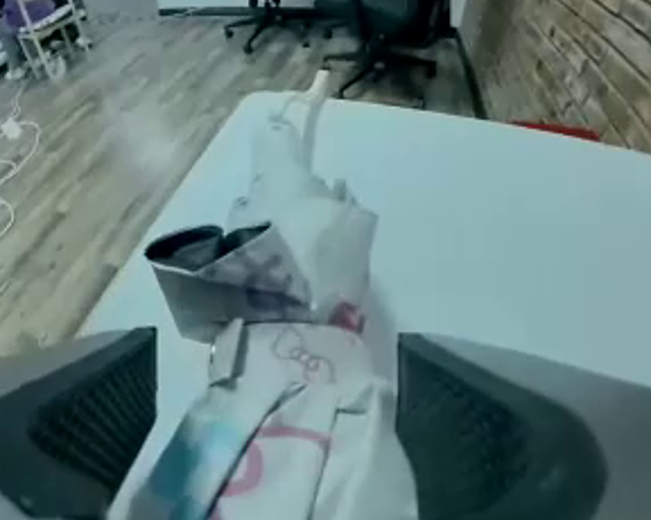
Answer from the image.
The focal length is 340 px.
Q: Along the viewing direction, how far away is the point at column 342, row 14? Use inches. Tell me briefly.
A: The point at column 342, row 14 lies at roughly 49.9 in from the camera.
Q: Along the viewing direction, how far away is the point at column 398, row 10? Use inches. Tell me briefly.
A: The point at column 398, row 10 lies at roughly 45.4 in from the camera.
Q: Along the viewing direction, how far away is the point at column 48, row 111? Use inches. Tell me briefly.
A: The point at column 48, row 111 lies at roughly 59.7 in from the camera.
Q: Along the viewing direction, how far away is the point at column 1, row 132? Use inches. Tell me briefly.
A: The point at column 1, row 132 lies at roughly 55.8 in from the camera.
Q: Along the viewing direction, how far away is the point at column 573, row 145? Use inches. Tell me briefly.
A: The point at column 573, row 145 lies at roughly 9.8 in from the camera.
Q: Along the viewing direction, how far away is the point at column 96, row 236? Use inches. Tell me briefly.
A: The point at column 96, row 236 lies at roughly 44.9 in from the camera.
